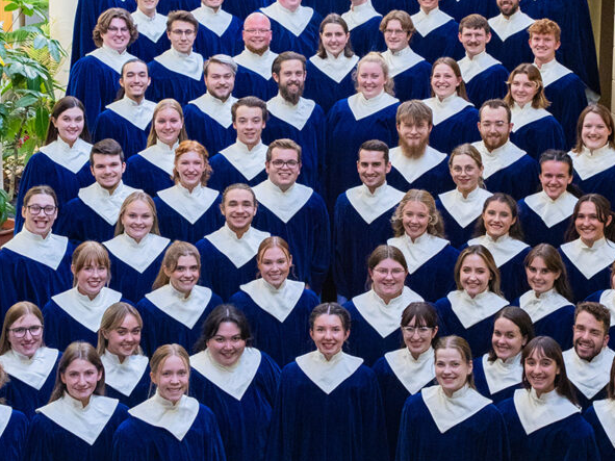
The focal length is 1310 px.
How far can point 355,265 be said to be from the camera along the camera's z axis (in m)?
7.20

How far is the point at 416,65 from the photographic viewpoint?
8292mm

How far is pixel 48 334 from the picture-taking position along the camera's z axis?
6328 millimetres

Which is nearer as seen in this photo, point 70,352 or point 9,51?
point 70,352

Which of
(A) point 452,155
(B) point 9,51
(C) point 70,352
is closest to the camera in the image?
(C) point 70,352

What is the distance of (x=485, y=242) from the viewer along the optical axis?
21.6 feet

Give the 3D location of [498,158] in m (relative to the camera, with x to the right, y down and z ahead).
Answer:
(1.06, -0.40, 7.26)

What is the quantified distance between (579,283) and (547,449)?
1329 millimetres

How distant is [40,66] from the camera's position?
8.14 metres

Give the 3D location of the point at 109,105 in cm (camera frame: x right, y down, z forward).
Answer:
(-121, -77, 805)

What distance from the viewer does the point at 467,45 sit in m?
8.18

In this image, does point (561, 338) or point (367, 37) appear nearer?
point (561, 338)

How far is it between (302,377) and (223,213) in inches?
57.9

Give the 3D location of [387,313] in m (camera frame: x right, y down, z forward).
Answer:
(0.38, 0.39, 6.16)

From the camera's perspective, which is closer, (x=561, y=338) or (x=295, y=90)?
(x=561, y=338)

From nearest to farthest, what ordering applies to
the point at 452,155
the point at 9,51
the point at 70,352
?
the point at 70,352 < the point at 452,155 < the point at 9,51

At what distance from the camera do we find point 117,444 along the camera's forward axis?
17.5ft

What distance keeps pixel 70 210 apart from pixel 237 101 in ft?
3.73

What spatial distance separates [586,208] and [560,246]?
15.9 inches

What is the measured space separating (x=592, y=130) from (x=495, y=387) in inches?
73.9

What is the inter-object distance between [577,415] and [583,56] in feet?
12.6

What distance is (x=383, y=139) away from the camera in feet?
25.9

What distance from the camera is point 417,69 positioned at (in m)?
8.29
